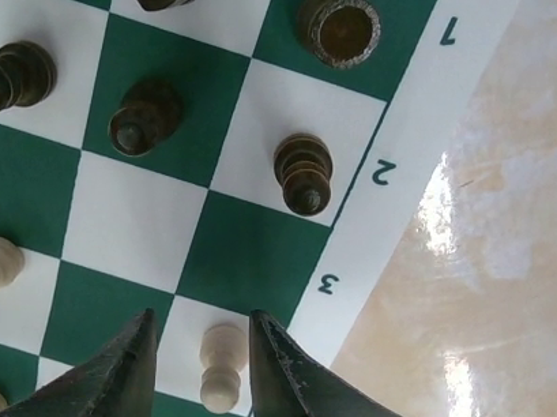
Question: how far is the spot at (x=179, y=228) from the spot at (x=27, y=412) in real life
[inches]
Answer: 3.4 inches

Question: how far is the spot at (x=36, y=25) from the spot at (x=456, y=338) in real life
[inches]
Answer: 6.0 inches

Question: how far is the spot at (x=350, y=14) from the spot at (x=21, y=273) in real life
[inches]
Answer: 4.8 inches

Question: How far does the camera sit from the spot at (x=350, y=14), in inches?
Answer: It's 4.2 inches away.

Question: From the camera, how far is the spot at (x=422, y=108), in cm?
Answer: Depth: 14.3 centimetres.

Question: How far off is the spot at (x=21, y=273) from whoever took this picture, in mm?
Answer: About 160 millimetres.

